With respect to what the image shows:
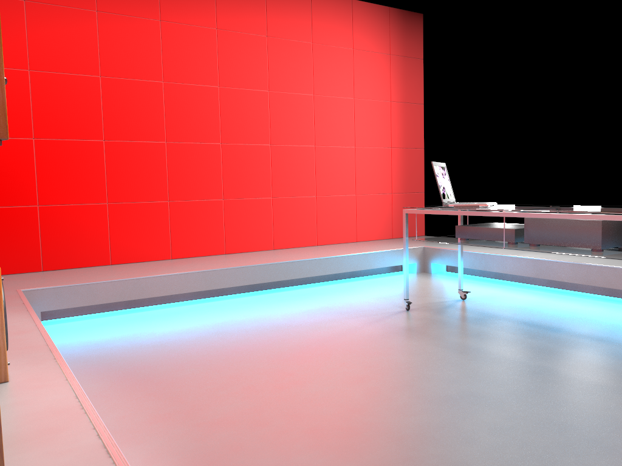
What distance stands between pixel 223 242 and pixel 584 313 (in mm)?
2955

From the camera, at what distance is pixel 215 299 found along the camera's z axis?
13.5 ft

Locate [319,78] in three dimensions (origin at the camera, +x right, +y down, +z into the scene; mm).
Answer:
(81, -1532, 5339)

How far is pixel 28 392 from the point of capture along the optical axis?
5.18ft

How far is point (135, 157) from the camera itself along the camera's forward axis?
14.5 feet

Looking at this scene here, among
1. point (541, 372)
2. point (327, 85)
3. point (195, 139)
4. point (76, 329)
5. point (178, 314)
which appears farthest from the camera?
point (327, 85)

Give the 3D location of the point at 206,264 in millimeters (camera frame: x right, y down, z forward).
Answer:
(-832, 248, 4276)

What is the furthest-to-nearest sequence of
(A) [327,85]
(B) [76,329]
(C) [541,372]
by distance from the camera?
(A) [327,85] > (B) [76,329] > (C) [541,372]

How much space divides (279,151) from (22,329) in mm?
3202

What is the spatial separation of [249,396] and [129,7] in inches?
138

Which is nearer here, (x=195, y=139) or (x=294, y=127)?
(x=195, y=139)

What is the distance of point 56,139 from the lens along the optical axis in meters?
4.10

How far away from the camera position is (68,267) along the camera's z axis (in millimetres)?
4191

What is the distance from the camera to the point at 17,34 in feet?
12.9

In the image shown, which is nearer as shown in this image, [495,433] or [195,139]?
[495,433]

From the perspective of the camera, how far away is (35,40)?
3.98 m

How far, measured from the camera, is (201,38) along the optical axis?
4666 millimetres

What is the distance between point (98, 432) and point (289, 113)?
4222 mm

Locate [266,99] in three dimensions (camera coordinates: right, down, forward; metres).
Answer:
(-0.42, -1.25, 5.04)

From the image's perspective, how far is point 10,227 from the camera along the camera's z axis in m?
3.96

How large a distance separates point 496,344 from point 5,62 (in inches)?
150

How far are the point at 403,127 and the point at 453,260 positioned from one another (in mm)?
1834

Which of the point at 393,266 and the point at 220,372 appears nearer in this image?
the point at 220,372
